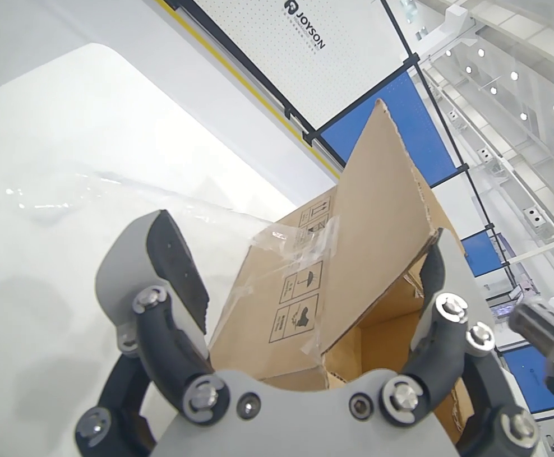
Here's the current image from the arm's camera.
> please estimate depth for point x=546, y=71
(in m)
5.29m
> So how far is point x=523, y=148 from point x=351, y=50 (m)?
7.46m
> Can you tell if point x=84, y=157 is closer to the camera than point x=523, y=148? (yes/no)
yes
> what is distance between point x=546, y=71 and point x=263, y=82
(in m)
7.83m
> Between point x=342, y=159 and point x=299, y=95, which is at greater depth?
point x=342, y=159
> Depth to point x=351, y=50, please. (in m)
1.92m
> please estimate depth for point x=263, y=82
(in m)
2.15m
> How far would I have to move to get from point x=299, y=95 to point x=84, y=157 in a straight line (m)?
2.25m
